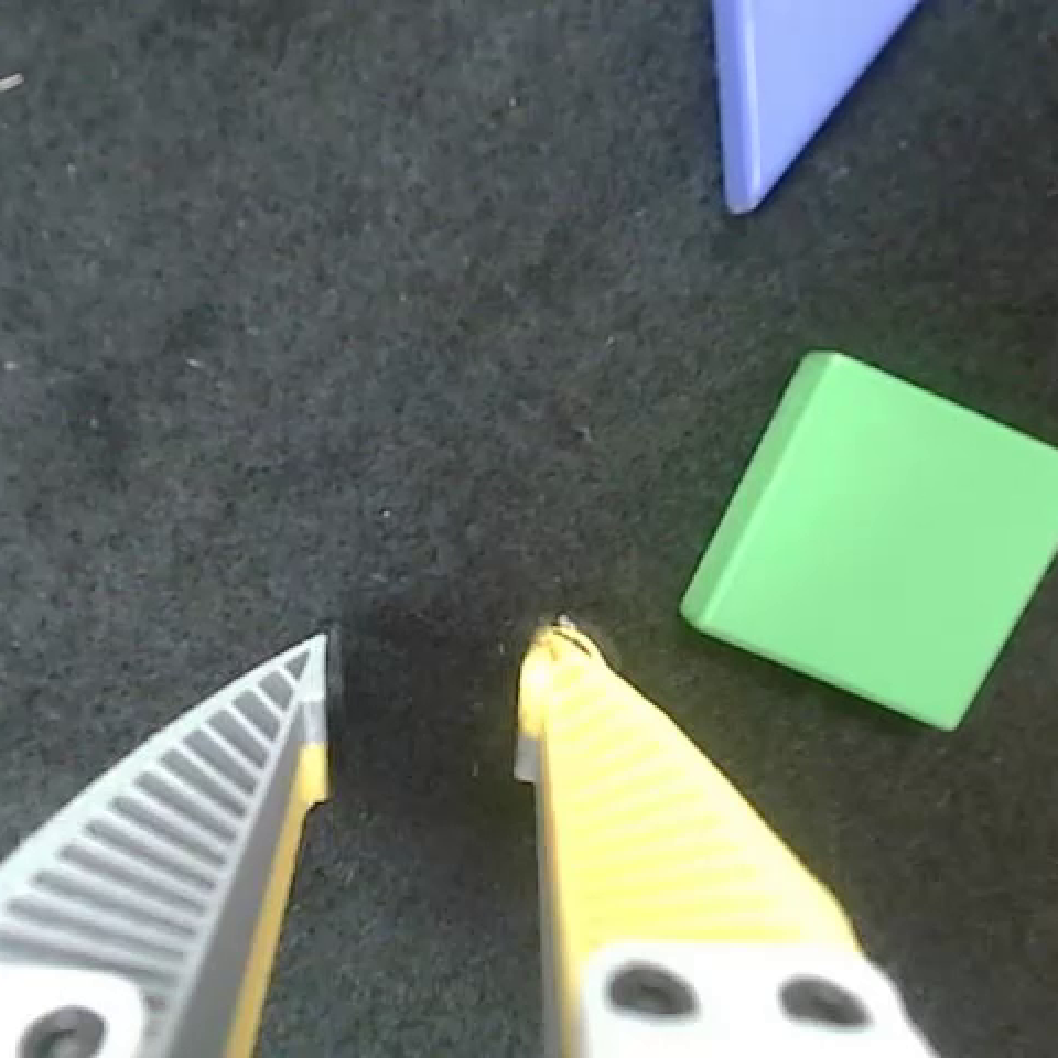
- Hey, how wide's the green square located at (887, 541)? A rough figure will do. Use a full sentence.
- To fit around the green square located at (887, 541), the fingers should spread 39 millimetres.
